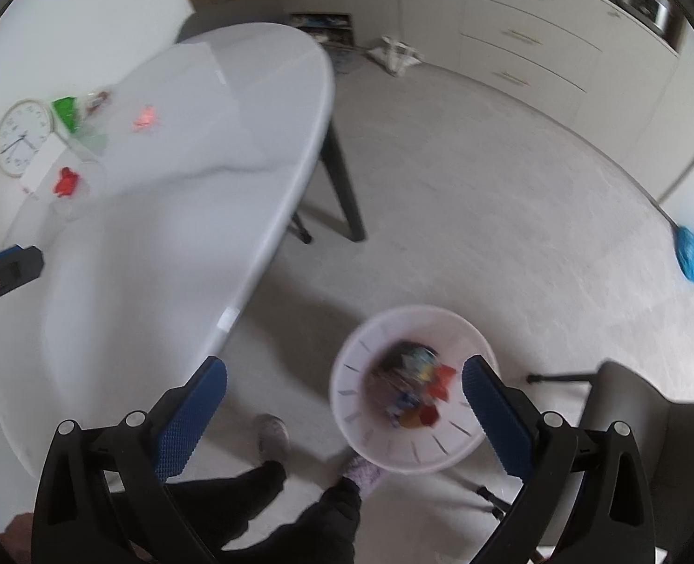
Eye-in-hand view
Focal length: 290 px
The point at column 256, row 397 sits 0.908 m from the camera.
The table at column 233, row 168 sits 0.277 m from the camera.
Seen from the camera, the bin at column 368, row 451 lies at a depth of 0.372 m.
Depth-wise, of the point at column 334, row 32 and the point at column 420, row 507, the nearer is the point at column 420, row 507.
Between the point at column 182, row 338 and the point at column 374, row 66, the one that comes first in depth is the point at column 182, row 338.
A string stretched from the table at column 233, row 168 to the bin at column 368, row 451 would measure 0.417 m.
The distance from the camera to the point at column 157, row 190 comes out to 0.287 m.
